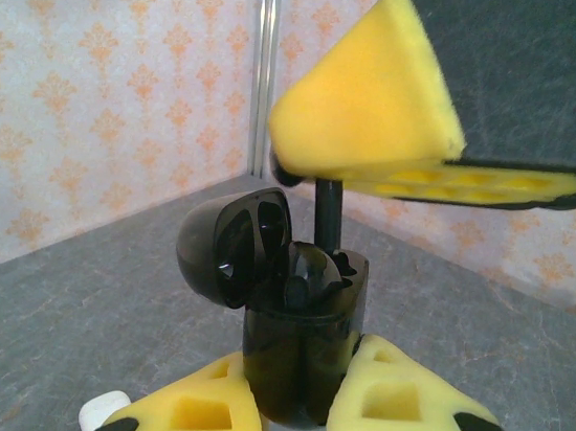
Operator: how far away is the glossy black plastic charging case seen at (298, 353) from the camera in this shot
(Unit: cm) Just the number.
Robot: 6.9
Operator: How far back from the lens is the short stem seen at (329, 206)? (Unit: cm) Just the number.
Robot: 9.5
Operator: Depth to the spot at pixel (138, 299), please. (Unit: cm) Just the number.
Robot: 54.3
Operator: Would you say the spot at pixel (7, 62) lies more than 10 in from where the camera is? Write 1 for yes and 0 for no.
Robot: 1
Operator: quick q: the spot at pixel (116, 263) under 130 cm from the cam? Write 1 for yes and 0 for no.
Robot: 1
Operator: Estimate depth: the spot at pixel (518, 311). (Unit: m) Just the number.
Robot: 0.606
